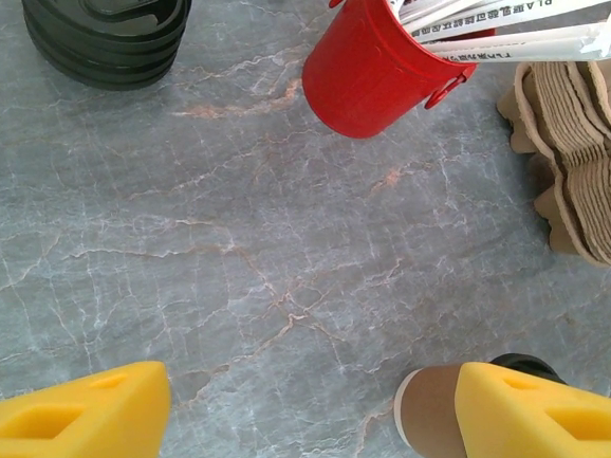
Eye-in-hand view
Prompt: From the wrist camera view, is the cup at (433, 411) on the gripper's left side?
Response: Nope

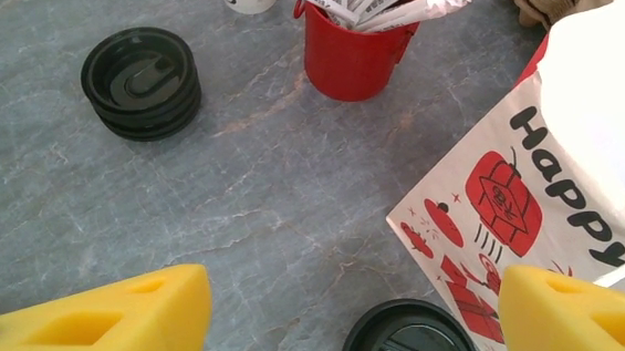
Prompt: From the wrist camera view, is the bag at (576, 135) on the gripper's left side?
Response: Nope

